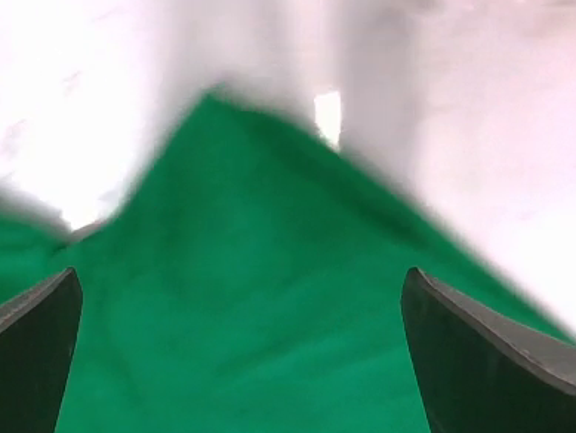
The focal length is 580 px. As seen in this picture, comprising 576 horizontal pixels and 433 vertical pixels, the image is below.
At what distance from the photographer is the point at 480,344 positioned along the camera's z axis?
0.342 feet

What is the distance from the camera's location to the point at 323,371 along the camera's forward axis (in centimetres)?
19.8

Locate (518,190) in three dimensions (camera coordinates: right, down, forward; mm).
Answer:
(71, -8, 182)

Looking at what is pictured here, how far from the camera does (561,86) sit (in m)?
0.173

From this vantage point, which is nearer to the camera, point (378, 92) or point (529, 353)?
point (529, 353)

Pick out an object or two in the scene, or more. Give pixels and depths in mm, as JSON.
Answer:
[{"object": "green t-shirt", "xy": [249, 386], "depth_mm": 197}]

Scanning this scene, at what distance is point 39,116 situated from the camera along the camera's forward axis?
0.165 metres

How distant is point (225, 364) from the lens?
19.4 centimetres

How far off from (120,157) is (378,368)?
110 millimetres

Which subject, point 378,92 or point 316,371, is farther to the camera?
point 316,371

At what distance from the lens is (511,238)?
0.614 ft

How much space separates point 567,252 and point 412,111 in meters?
0.070

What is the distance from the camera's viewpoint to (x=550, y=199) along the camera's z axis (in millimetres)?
184

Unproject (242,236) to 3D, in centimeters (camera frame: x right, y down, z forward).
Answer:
(-1.4, 0.6, 17.9)

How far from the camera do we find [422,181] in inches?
7.06

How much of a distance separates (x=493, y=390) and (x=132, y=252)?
0.114 meters

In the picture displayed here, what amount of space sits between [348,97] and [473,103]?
3.7 cm
